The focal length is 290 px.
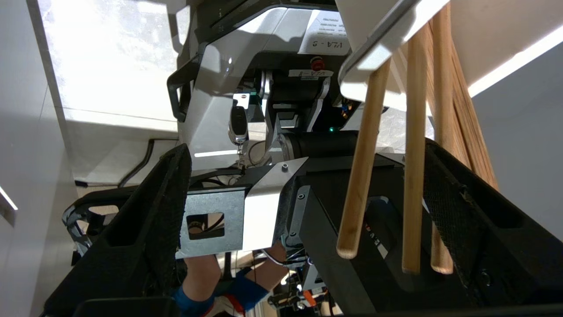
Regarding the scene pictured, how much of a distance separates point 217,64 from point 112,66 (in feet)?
1.566

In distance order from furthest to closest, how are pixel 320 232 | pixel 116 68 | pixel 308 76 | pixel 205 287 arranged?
1. pixel 205 287
2. pixel 116 68
3. pixel 308 76
4. pixel 320 232

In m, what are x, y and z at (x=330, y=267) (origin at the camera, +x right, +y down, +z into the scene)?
(0.065, 0.148, 0.385)

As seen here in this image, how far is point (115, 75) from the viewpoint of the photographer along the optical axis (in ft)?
2.775

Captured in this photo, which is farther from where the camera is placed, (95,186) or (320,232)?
(95,186)

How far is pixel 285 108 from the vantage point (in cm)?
72.7

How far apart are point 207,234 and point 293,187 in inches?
5.99

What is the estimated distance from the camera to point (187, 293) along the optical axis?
3.774ft

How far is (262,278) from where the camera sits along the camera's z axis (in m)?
1.461

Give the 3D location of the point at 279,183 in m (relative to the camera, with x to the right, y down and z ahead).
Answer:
(-0.005, 0.036, 0.414)

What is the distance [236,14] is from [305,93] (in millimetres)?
279

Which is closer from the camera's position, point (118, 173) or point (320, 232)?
point (320, 232)

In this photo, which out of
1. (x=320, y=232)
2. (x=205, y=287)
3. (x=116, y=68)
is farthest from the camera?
(x=205, y=287)

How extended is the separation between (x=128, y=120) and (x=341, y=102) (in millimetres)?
754

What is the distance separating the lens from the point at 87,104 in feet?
3.028

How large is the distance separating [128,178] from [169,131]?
415 mm

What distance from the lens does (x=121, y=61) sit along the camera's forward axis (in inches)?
31.94

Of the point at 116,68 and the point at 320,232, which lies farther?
the point at 116,68

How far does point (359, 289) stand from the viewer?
1.044 ft

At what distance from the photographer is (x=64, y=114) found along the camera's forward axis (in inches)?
37.05

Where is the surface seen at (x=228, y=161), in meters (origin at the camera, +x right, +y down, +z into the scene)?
(-0.161, 0.010, 0.857)

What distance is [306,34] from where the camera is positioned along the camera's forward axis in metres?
0.492

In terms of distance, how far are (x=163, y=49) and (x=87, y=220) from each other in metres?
0.583
